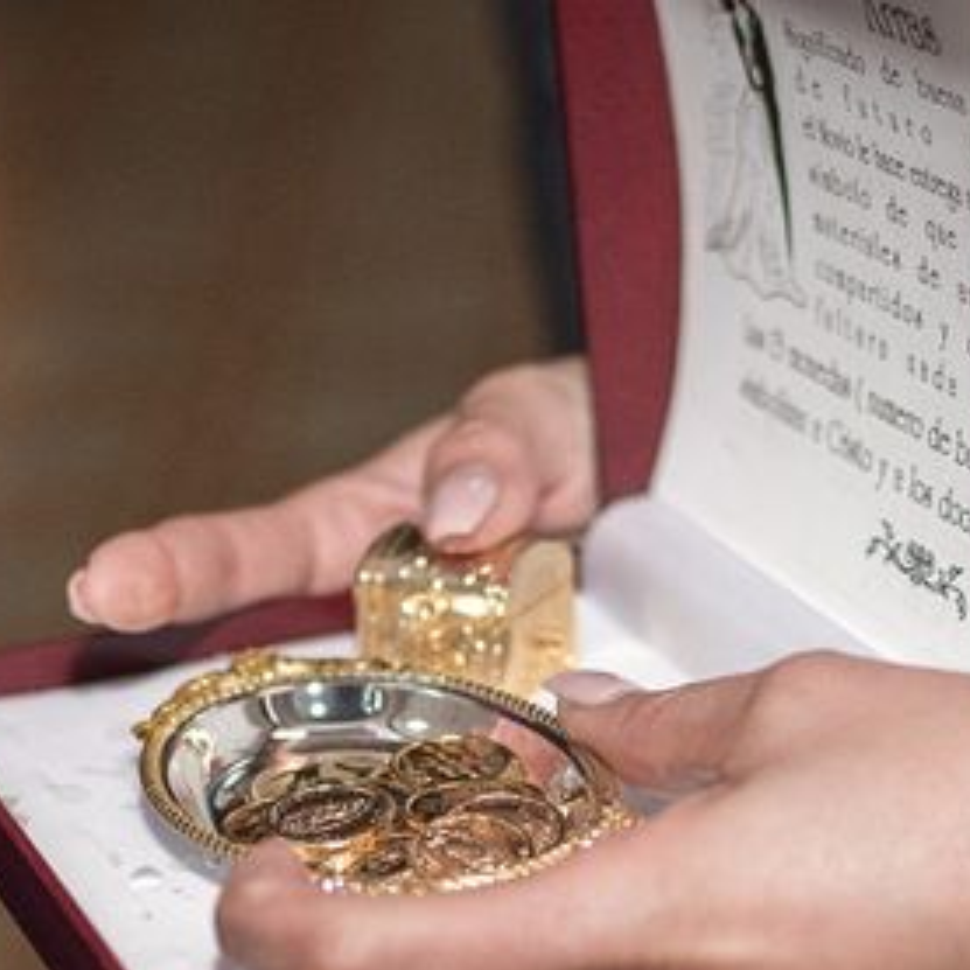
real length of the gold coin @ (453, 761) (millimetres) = 19
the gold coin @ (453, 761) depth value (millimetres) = 628
